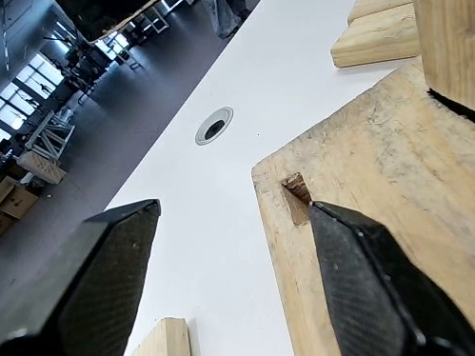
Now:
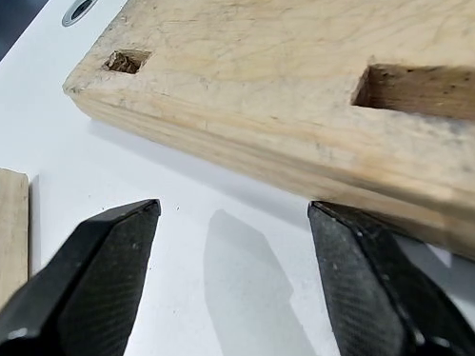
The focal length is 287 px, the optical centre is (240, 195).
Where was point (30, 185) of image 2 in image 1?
[189, 332]
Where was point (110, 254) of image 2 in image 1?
on the gripper
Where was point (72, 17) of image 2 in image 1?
[206, 137]
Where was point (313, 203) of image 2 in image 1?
on the gripper
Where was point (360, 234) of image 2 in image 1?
on the gripper
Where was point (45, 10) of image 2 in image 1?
[176, 125]
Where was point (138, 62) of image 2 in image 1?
hidden
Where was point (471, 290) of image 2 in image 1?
out of view
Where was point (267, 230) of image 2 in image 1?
out of view
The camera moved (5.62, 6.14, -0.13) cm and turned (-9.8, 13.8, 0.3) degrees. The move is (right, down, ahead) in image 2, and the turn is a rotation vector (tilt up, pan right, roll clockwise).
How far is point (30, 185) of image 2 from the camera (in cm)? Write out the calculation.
In image 1: (189, 332)
Lens distortion: small
With the camera's turn undone = (189, 332) rotated by (9.8, -13.8, -0.3) degrees = (120, 284)
Parallax in y = 284 - 185 = 99 px
Pixels from centre = 284 - 195 = 89 px
Depth = (focal length · move down - pixels from centre · move ahead) / parallax = (287 · 6.14 - 89 · (-0.13)) / 99 = (1762.18 - (-11.57)) / 99 = 1773.75 / 99 = 17.9 cm
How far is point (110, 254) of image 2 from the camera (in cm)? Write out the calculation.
In image 1: it moves with the camera, so can't triangulate
Depth ≈ 6.7 cm
